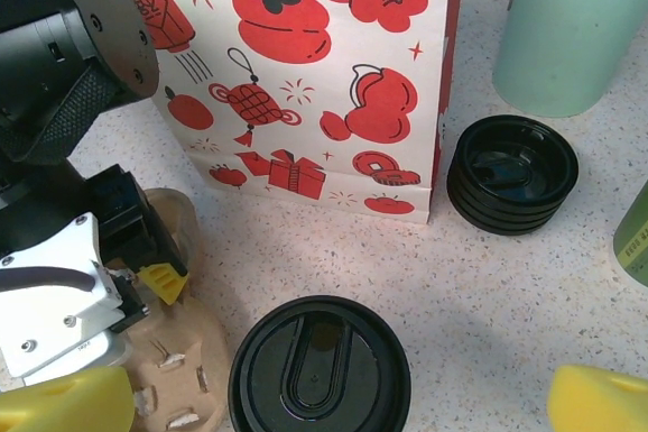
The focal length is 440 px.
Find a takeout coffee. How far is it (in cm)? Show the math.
Position in the image: (320, 388)
Endpoints: (230, 391), (410, 391)
Span in pixels = 410 − 230 = 180 px
Physical span ≈ 8.6 cm
Depth = focal length × physical span ÷ span in pixels = 440 × 8.6 ÷ 180 = 21.0 cm
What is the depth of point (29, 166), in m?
0.21
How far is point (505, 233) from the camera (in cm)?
34.0
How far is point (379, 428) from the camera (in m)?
0.19
